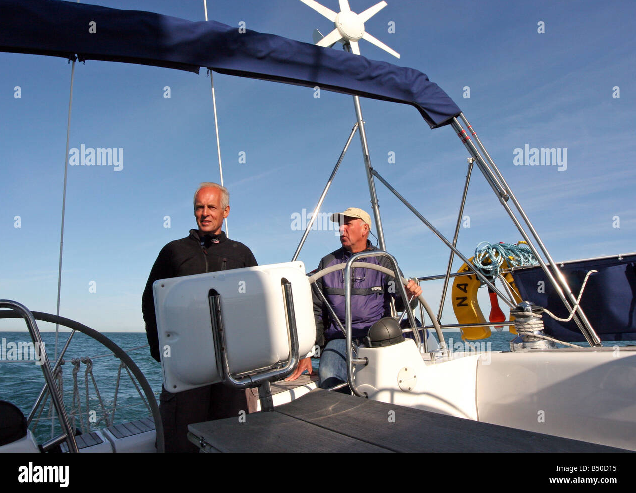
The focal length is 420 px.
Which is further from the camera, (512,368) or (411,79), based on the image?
(411,79)

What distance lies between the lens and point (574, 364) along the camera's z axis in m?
1.71

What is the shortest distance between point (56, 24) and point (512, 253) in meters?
3.44

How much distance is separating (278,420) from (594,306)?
8.89 ft

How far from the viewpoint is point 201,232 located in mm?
1910

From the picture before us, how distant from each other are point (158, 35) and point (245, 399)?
161 centimetres

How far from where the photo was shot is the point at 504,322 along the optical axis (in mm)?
2598

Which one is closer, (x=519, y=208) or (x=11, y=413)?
(x=11, y=413)

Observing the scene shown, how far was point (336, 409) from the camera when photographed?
137 cm

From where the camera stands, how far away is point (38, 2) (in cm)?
166

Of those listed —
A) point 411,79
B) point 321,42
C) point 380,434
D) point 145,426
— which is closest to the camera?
point 380,434

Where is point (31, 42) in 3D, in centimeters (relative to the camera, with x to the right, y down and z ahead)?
(-111, -79, 163)

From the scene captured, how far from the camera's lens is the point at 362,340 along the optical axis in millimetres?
2611

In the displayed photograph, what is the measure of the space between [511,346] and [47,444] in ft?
6.38

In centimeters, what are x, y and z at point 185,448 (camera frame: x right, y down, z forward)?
(-50, 76, 158)

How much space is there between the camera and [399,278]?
6.40ft

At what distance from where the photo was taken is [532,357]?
1.86 metres

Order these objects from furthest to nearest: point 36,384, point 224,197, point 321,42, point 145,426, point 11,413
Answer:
point 36,384 → point 321,42 → point 224,197 → point 145,426 → point 11,413

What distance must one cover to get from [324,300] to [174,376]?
1.31 m

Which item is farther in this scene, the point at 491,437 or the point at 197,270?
the point at 197,270

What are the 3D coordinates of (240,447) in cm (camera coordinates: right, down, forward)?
(-18, 48, 101)

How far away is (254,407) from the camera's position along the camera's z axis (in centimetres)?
192
